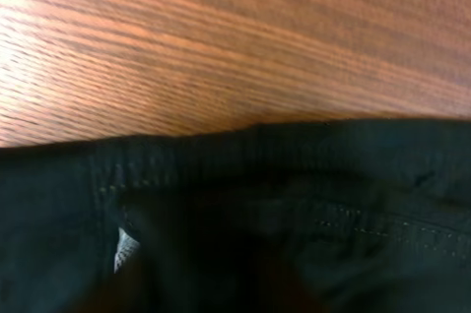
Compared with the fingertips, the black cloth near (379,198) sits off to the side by 7.9 cm to the right.
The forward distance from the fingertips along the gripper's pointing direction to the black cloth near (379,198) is 4.5 cm.
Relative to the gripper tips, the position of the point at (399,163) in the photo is higher.
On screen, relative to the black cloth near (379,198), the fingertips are lower.
